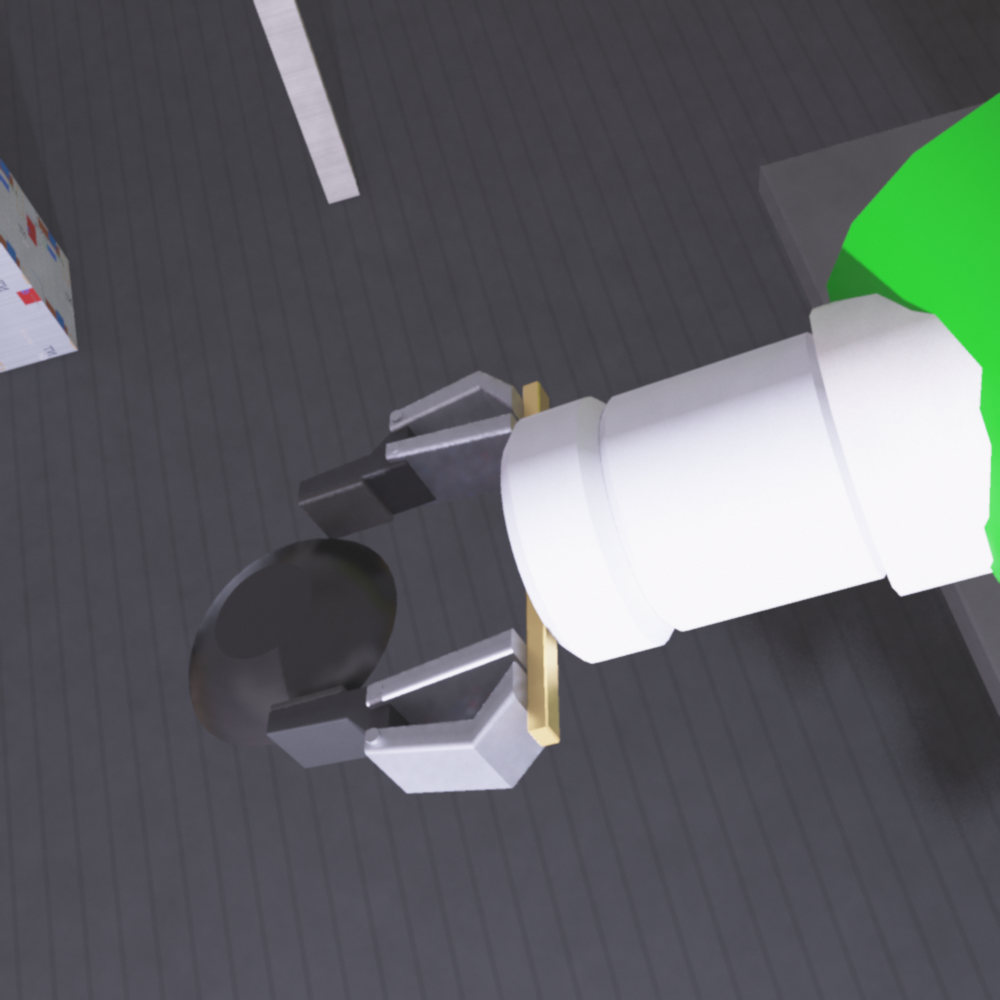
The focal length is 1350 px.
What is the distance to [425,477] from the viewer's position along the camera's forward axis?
1.473 ft

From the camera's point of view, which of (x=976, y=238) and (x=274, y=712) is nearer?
(x=976, y=238)

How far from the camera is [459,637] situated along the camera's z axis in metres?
1.519

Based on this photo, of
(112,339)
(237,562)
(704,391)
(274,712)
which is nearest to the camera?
(704,391)

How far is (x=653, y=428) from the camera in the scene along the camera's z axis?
366 mm

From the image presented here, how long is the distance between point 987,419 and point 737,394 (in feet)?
0.213

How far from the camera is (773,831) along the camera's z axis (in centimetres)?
136.9

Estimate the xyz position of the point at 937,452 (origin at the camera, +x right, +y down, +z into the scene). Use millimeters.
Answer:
(107, -12, 330)

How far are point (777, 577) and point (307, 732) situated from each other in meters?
0.142

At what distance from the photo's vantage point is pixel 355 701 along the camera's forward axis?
38.7cm

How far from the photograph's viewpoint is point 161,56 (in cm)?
204.3

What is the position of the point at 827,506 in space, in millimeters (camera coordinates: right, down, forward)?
(84, 2, 347)

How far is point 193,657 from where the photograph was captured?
0.444m

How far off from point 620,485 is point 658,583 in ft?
0.094

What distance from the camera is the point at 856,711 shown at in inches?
55.75

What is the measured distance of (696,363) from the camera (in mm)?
1649

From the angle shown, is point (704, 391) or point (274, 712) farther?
point (274, 712)

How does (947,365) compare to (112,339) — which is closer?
(947,365)

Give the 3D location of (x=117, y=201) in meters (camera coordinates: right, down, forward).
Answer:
(-0.543, -0.424, 1.912)

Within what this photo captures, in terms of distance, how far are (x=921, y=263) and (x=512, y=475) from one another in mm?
121

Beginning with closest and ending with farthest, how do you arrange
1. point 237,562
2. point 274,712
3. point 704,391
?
point 704,391 < point 274,712 < point 237,562

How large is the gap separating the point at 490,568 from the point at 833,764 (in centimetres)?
43.7

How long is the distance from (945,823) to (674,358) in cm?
63.0
